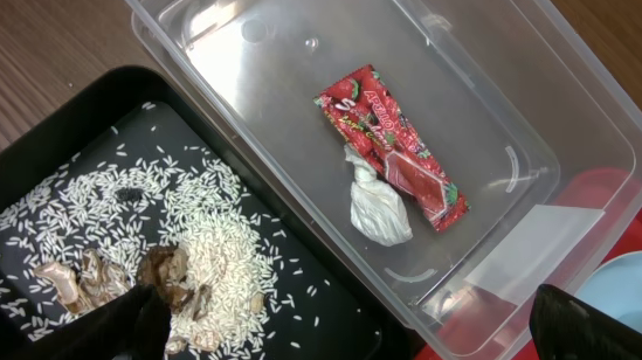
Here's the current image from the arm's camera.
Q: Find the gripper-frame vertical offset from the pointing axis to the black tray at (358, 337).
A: You'd move 0.159 m down.
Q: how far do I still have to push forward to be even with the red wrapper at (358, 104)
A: About 0.202 m, forward only.
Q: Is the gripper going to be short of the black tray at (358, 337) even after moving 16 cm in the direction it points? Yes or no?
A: no
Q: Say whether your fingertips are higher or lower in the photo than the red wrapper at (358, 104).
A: The fingertips are lower in the photo.
